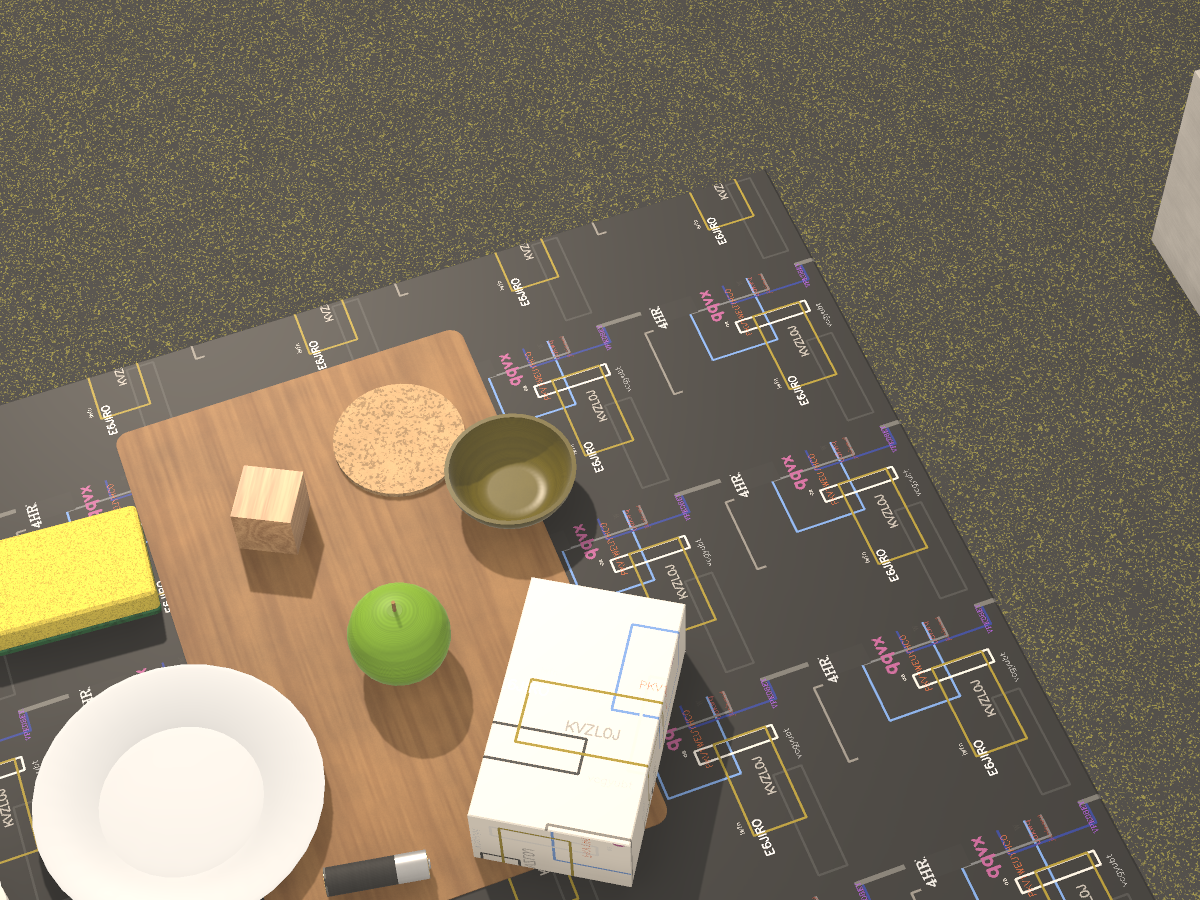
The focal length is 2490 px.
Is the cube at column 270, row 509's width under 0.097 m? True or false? true
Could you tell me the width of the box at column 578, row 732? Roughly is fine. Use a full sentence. A grasp on the box at column 578, row 732 requires a jaw opening of about 0.1 m.
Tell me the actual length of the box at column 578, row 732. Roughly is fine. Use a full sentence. End to end, the box at column 578, row 732 spans about 0.2 m.
